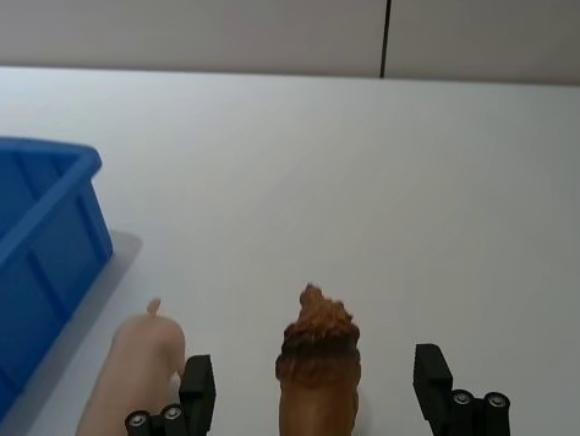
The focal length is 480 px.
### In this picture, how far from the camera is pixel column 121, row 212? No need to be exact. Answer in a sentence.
Pixel column 121, row 212 lies at roughly 35 cm from the camera.

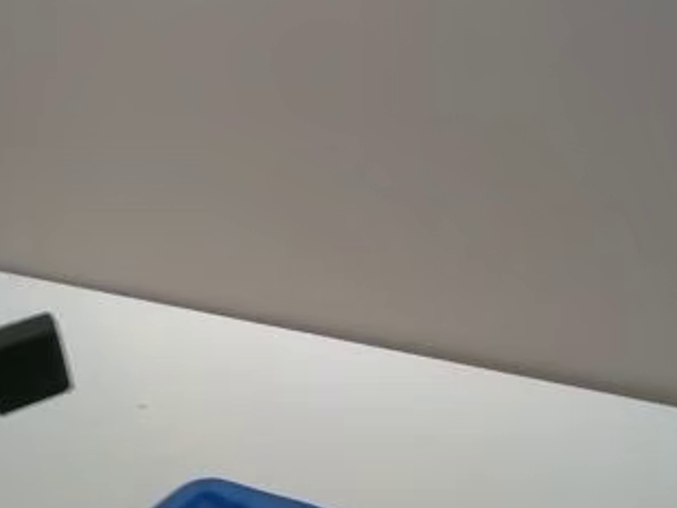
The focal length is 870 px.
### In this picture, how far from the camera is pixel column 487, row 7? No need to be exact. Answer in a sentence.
Pixel column 487, row 7 lies at roughly 51 cm from the camera.

